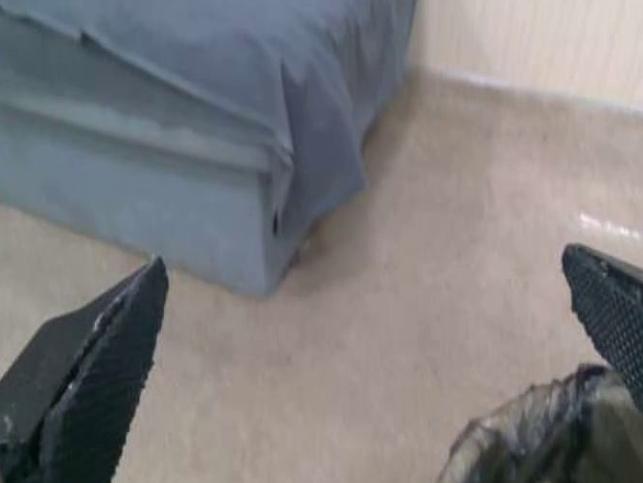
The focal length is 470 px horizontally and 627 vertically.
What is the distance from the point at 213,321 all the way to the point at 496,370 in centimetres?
38.7

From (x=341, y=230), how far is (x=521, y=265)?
29.7 cm

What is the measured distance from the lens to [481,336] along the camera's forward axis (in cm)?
65.4

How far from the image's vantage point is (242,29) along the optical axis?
0.532 meters

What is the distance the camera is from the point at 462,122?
43.35 inches

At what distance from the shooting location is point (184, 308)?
0.683 metres

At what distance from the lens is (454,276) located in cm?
74.1

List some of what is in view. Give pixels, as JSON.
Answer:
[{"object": "liner", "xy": [527, 472]}]

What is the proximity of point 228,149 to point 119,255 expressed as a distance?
1.008ft

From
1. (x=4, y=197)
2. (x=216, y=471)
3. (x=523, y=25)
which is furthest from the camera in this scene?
(x=523, y=25)

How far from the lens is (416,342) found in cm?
65.1

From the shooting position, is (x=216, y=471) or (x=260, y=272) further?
(x=260, y=272)

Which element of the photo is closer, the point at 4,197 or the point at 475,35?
the point at 4,197

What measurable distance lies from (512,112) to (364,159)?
1.391 feet

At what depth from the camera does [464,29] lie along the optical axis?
1.193 metres

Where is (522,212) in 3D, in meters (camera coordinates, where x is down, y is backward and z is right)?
(-0.040, -0.864, 0.369)

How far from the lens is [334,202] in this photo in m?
0.622

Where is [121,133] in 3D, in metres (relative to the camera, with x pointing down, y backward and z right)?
(-0.107, -0.625, -0.264)
